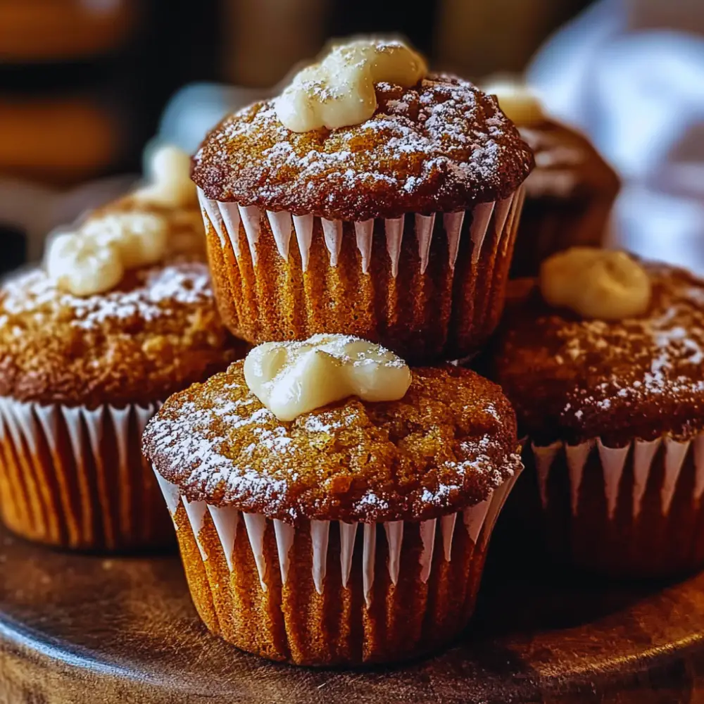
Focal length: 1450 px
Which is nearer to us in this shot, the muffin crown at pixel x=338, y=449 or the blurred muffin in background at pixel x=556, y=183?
Of the blurred muffin in background at pixel x=556, y=183 and the muffin crown at pixel x=338, y=449, the one nearer the lens is the muffin crown.
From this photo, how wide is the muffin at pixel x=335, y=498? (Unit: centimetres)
The muffin at pixel x=335, y=498 is roughly 6.7 cm across.
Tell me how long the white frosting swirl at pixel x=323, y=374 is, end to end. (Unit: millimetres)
The longest measurement of the white frosting swirl at pixel x=323, y=374 is around 33 mm.
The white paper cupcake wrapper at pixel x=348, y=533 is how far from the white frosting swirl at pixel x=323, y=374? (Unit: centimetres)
From the white frosting swirl at pixel x=323, y=374 to the white paper cupcake wrapper at pixel x=348, y=533 it is 3.1 cm.
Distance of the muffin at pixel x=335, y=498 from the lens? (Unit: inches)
The depth of the muffin at pixel x=335, y=498 is 10.7 in.
